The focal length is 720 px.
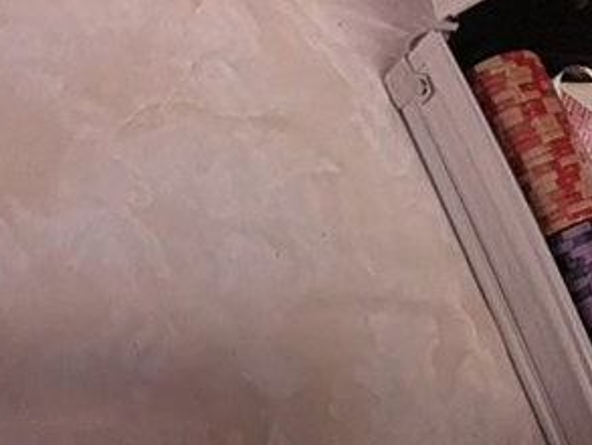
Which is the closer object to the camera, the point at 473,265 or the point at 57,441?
the point at 57,441

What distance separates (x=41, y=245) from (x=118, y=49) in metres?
0.07

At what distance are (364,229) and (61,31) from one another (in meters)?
0.12

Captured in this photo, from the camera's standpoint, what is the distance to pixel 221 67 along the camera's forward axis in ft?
0.76

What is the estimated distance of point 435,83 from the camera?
0.25 meters

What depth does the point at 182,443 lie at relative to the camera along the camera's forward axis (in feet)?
0.56

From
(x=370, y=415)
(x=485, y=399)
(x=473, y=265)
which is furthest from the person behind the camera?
(x=473, y=265)

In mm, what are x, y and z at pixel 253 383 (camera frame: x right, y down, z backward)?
(-12, 43, -189)

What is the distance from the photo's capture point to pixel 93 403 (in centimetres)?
16.5

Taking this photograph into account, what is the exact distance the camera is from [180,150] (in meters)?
0.21

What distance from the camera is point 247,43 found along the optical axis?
0.799 feet

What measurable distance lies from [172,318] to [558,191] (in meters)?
0.14

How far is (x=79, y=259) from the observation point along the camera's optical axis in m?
0.18

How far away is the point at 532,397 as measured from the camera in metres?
0.24

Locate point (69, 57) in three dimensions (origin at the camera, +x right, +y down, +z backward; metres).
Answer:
(-0.068, -0.050, -0.204)

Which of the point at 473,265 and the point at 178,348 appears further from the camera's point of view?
the point at 473,265

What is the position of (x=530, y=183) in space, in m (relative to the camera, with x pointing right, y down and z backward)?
(0.081, -0.015, -0.240)

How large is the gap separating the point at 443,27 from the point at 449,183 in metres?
0.06

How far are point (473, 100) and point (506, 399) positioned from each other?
4.10 inches

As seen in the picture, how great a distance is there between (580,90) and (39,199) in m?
0.22

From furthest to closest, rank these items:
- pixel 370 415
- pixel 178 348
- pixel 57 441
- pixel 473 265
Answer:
pixel 473 265, pixel 370 415, pixel 178 348, pixel 57 441

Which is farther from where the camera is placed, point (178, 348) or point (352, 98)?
point (352, 98)

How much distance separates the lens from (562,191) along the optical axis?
236 mm
